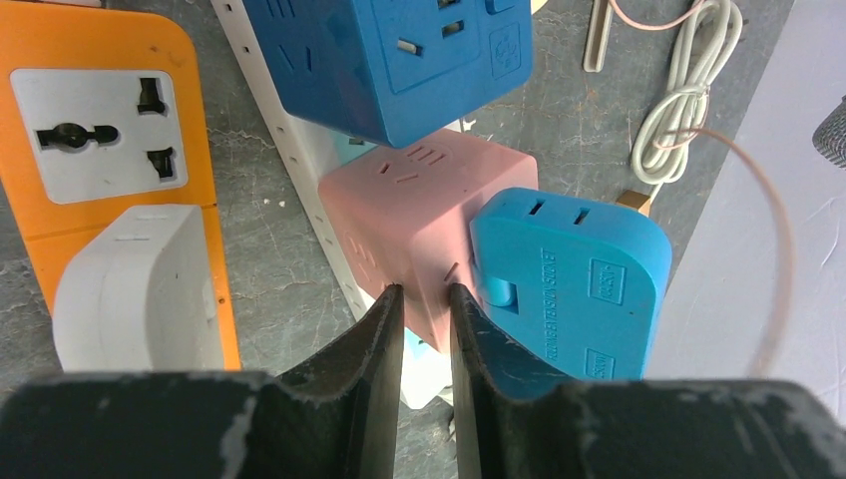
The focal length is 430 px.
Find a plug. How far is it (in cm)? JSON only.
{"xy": [574, 254], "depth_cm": 11.3}
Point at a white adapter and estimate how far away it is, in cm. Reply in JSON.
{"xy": [98, 114], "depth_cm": 11.2}
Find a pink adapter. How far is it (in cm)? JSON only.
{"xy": [403, 197], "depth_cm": 14.1}
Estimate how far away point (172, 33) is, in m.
0.117
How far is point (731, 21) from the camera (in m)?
0.385
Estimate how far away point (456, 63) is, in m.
0.111
